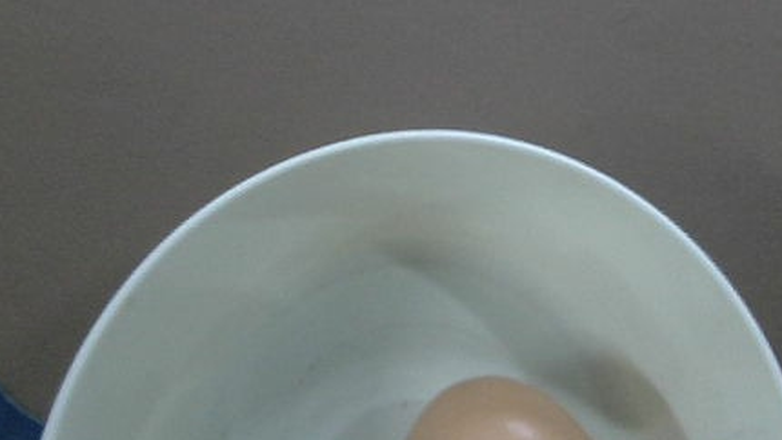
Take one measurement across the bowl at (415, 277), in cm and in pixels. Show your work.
Real size ≈ 11.4 cm
Opposite edges: (86, 340), (764, 340)
Apparent size = 764 - 86 = 678 px
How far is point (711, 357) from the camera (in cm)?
15.8
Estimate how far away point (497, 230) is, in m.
0.174
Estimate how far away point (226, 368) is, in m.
0.167
